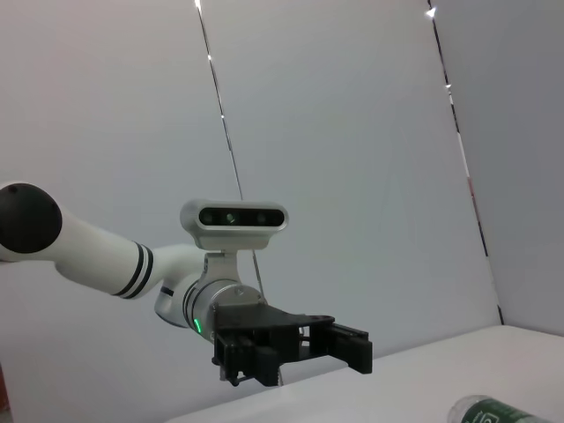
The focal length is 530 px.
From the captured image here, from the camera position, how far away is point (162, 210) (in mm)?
850

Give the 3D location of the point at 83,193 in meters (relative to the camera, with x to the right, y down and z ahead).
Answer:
(-0.315, -0.030, 0.827)

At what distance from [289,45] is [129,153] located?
32.2 cm

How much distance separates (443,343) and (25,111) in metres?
0.761

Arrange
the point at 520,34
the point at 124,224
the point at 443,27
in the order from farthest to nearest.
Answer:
the point at 443,27 → the point at 124,224 → the point at 520,34

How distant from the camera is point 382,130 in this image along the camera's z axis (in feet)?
3.053

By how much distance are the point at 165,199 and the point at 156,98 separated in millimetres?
163

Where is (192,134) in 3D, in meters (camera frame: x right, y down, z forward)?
(-0.154, -0.127, 0.866)

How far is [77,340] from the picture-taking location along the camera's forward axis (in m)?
0.815

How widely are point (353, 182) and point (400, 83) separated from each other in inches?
7.73

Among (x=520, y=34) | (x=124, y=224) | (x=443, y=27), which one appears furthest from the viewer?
(x=443, y=27)

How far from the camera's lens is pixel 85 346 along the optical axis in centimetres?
81.6

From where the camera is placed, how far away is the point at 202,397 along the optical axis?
2.760 ft

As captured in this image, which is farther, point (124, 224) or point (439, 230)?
point (439, 230)

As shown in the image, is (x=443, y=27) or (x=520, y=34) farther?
(x=443, y=27)

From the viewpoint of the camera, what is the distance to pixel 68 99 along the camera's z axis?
2.727 feet

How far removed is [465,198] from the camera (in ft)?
3.119

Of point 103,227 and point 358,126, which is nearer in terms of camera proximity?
point 103,227

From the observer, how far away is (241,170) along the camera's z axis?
2.899 ft

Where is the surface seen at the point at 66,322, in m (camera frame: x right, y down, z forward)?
(-0.334, 0.167, 0.813)

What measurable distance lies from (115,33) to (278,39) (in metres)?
0.262

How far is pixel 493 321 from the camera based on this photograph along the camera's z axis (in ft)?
3.108

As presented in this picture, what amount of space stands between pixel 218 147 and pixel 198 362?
346 millimetres
